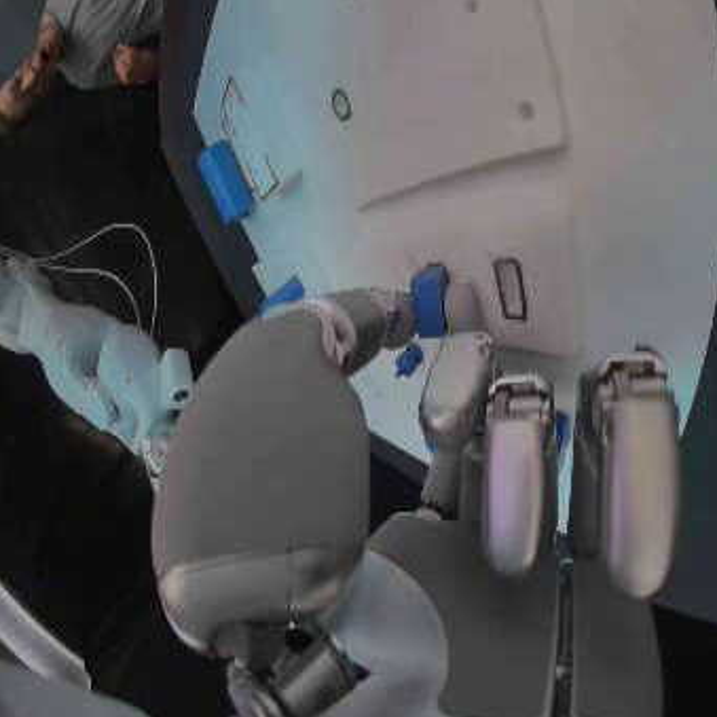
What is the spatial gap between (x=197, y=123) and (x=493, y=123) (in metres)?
0.339

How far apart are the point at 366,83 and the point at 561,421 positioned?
0.158 m

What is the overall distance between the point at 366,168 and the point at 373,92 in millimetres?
31

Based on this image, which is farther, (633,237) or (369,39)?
(369,39)

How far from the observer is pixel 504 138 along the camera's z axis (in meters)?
0.072

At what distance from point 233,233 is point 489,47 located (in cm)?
37.9

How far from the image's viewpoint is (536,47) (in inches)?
1.99

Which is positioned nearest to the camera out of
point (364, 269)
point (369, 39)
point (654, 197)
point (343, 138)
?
point (654, 197)

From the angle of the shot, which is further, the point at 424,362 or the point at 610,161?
the point at 424,362

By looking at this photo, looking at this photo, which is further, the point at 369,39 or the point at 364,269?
the point at 364,269

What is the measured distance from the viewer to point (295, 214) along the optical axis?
209 mm

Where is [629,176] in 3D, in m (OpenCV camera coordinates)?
(0.078, -0.044, 0.053)

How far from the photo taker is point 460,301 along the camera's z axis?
0.371 ft

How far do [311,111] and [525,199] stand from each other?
0.114 m

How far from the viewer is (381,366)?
247 mm

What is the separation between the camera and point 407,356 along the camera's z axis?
18.5 centimetres

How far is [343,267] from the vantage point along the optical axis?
7.59 inches

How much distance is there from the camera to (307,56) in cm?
11.1

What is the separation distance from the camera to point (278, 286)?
306 mm

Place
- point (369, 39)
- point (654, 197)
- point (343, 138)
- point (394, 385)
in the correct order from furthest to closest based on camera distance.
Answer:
point (394, 385)
point (343, 138)
point (369, 39)
point (654, 197)

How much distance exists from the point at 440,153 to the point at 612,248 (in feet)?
0.223

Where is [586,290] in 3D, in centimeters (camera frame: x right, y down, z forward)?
(8.4, -2.0, 8.2)

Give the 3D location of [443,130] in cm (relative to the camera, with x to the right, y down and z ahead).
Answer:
(2.8, -6.6, 8.7)
